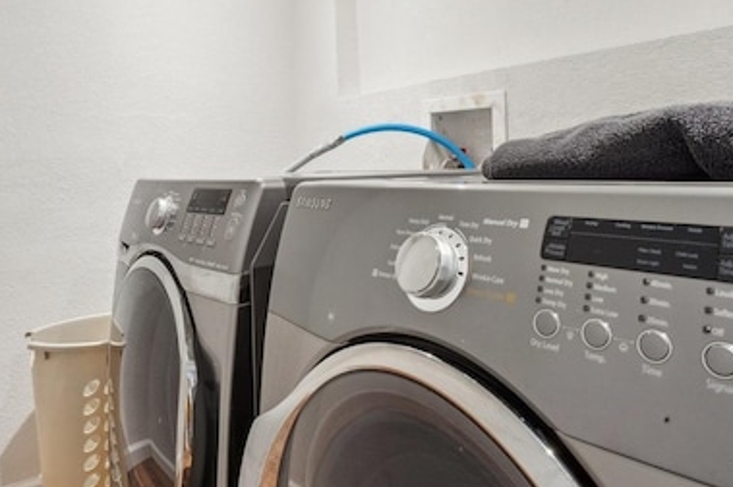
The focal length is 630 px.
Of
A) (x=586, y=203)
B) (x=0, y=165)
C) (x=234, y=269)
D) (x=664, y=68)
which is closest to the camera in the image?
(x=586, y=203)

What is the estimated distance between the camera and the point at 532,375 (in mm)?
494

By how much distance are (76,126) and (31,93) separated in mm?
155

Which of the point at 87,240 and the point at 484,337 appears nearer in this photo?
the point at 484,337

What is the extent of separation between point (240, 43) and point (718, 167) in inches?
73.9

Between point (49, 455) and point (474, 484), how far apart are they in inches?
54.7

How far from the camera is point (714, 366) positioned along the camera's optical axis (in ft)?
1.35

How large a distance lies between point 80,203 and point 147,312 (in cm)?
85

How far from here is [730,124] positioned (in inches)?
20.7

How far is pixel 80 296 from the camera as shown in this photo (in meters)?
1.84

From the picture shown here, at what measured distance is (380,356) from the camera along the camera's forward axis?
0.60 m

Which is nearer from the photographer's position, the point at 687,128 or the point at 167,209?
the point at 687,128

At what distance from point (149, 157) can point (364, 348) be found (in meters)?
1.54

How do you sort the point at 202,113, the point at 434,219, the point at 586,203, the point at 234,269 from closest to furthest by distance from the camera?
the point at 586,203
the point at 434,219
the point at 234,269
the point at 202,113

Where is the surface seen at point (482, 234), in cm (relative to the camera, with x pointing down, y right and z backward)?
(-1, 10, -55)

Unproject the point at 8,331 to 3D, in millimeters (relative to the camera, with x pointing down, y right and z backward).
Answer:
(256, -1035, -1724)

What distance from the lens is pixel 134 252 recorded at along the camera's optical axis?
4.09 feet

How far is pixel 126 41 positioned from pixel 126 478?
1.31 m

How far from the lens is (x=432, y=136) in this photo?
172cm

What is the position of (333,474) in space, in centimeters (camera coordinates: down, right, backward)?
(25, -4, -69)

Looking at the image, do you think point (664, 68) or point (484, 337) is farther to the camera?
point (664, 68)

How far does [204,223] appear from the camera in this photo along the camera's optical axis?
1017 mm

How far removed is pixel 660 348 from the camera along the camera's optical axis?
1.42ft
